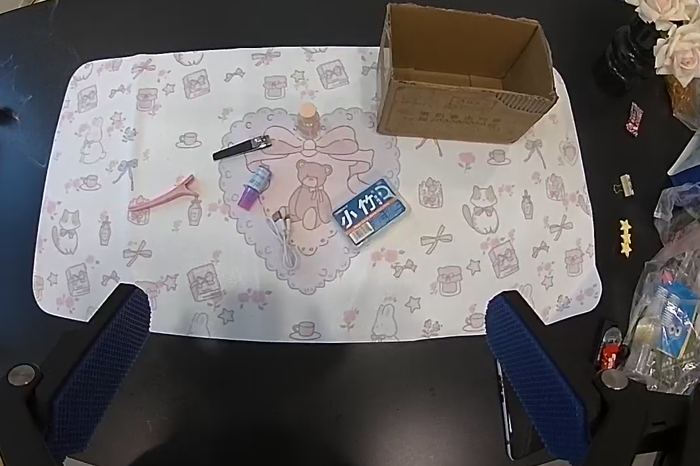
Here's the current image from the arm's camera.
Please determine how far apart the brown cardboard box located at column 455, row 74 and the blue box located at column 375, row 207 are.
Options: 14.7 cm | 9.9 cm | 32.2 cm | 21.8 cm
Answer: 21.8 cm
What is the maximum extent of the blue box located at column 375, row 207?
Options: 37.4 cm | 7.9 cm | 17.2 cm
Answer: 7.9 cm
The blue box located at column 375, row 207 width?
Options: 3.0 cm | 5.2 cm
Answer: 5.2 cm
